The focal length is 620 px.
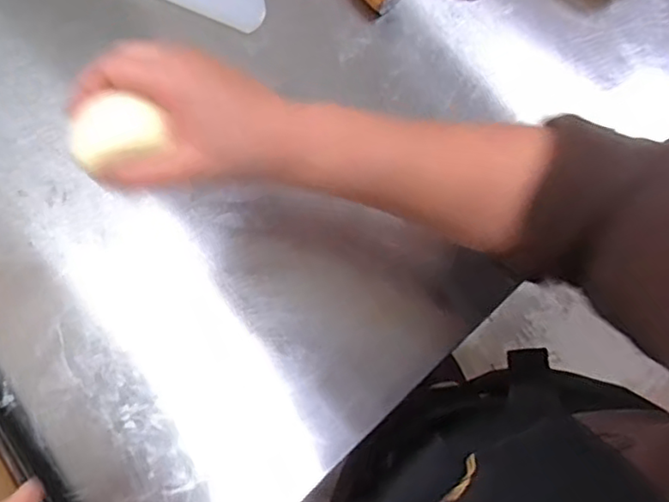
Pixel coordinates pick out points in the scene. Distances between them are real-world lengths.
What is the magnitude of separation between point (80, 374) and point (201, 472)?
0.361ft

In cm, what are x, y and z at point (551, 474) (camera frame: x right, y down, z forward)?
(8.3, 8.5, 26.6)

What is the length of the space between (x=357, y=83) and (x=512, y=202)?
0.202 m

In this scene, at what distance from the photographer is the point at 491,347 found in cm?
140.6

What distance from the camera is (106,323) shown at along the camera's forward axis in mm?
446

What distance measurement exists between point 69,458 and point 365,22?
401mm

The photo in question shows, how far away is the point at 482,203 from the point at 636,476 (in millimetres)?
154

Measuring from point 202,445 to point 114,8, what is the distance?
0.358 metres

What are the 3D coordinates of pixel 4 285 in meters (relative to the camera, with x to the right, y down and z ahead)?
(-0.247, 0.025, 0.446)

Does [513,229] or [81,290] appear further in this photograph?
[81,290]

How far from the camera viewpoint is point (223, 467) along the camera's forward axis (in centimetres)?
44.5

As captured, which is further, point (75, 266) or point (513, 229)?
point (75, 266)

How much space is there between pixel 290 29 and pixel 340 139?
0.207m

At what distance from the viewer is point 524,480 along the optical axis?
27.4 cm

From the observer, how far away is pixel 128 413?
443mm

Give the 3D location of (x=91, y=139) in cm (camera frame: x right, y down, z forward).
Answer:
(-13.8, -6.3, 33.2)

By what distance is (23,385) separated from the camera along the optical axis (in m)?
0.440

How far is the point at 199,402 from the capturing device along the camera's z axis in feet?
1.476

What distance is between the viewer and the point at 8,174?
0.459 m

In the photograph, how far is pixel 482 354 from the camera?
4.669 ft
